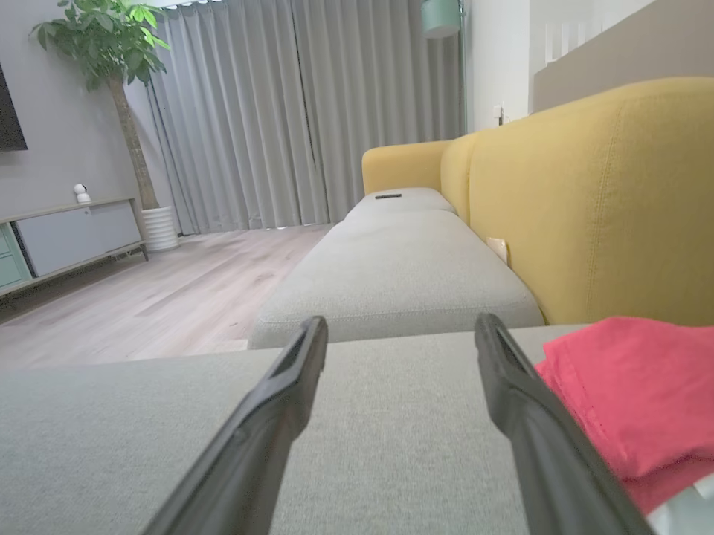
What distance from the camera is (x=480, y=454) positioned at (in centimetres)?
25.2

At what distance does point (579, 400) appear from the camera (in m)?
0.222

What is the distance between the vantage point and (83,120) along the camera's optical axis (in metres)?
3.075

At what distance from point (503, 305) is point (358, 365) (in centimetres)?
35.4

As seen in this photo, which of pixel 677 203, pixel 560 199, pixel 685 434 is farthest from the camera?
pixel 560 199

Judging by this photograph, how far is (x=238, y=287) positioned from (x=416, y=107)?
8.230ft

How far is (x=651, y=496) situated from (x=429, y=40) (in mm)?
3926

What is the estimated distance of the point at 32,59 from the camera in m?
2.685

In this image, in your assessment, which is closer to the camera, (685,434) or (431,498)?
(685,434)

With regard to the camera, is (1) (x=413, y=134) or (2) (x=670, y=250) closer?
(2) (x=670, y=250)

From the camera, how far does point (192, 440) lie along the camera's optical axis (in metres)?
0.316

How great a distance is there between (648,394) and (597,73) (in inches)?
46.79

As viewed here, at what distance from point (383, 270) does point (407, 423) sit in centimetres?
50.4

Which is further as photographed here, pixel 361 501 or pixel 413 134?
pixel 413 134

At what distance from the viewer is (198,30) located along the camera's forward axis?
3.653m

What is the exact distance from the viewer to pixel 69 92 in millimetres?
2965

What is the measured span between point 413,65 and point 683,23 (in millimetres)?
3123

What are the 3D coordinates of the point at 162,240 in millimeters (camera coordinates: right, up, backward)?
(-1680, 229, -3388)

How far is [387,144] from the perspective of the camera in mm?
3678

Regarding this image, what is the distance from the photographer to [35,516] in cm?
26.0

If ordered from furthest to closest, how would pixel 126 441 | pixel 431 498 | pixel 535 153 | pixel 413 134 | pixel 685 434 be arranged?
1. pixel 413 134
2. pixel 535 153
3. pixel 126 441
4. pixel 431 498
5. pixel 685 434

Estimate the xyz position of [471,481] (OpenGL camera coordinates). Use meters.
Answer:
(0.078, -0.146, -0.232)

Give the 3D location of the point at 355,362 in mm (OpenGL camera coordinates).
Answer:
(-2, -109, -411)
